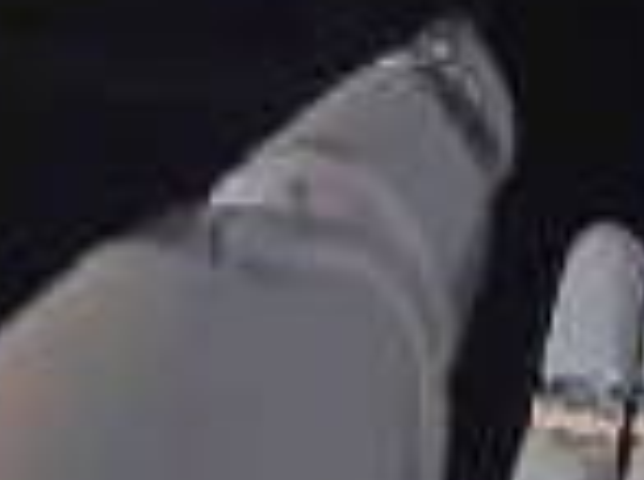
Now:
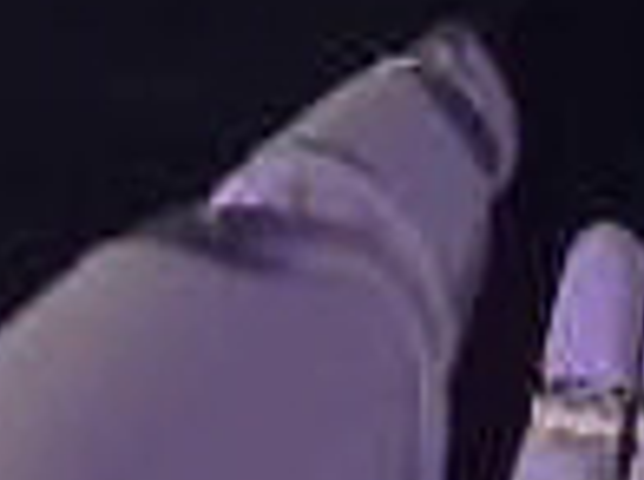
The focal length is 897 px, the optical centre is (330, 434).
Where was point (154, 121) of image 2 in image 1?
[144, 113]
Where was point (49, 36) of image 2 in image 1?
[38, 35]
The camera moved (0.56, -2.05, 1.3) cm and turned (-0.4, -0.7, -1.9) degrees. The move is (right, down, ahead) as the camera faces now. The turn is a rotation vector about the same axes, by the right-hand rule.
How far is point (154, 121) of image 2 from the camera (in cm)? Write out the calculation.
In image 1: (144, 113)
Lens distortion: too large to triangulate
Estimated depth: about 76.8 cm
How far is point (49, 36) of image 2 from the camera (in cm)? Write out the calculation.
In image 1: (38, 35)
Lens distortion: too large to triangulate
Estimated depth: about 84.2 cm
